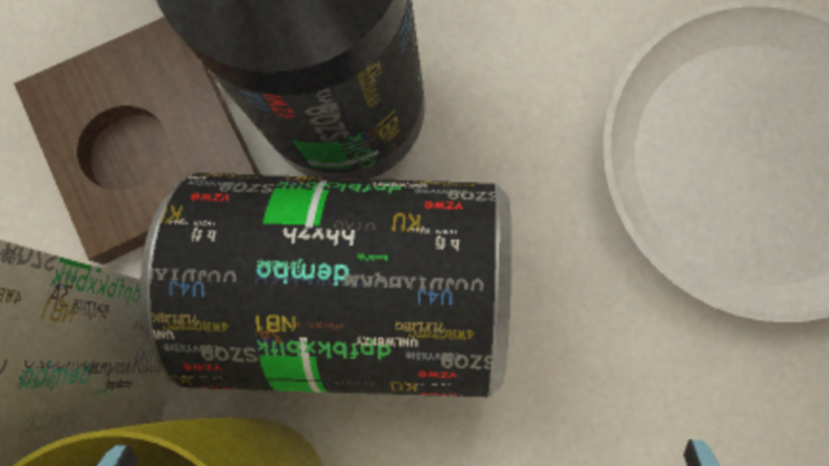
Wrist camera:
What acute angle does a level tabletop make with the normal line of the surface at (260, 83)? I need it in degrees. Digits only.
0
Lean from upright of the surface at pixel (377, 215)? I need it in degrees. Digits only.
62
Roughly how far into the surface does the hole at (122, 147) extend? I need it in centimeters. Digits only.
1
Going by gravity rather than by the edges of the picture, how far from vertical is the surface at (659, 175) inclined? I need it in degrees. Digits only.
90
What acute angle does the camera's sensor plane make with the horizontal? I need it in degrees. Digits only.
13
